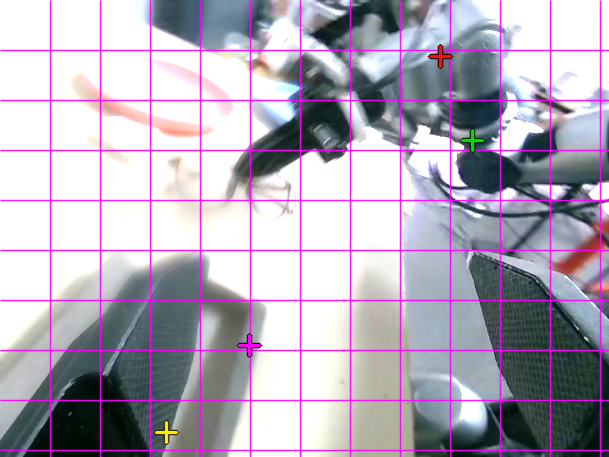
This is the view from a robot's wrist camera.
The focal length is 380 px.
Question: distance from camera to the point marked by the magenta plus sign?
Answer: Somewhere near 23.9 centimeters.

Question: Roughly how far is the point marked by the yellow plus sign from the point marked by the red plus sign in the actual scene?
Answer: Approximately 30.7 centimeters.

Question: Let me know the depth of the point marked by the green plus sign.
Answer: The depth is 37.0 centimeters.

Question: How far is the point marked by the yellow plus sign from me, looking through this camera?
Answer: Maybe 7.1 centimeters.

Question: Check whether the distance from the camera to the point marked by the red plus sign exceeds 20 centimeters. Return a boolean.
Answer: true

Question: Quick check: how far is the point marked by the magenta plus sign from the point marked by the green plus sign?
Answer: ~29.1 centimeters

